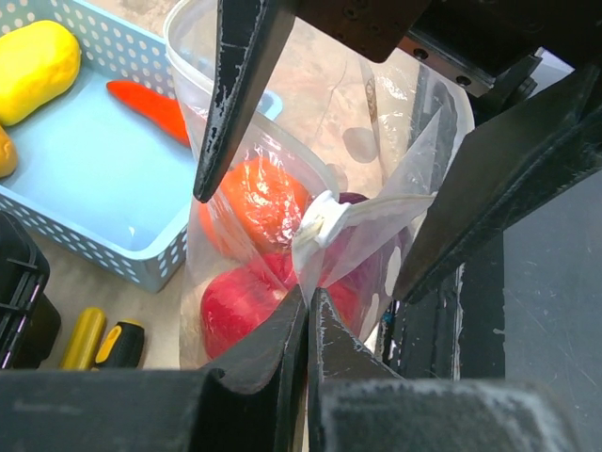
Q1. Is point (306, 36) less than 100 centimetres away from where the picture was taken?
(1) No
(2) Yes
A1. (2)

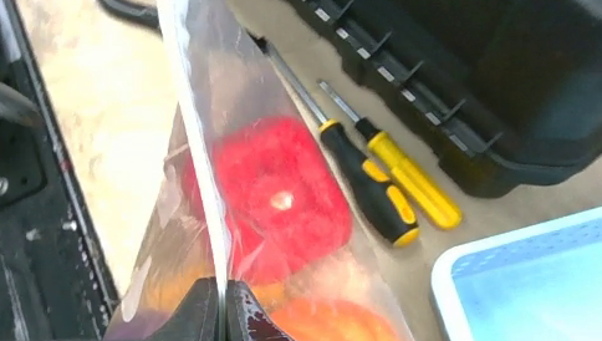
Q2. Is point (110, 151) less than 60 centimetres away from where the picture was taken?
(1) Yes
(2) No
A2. (1)

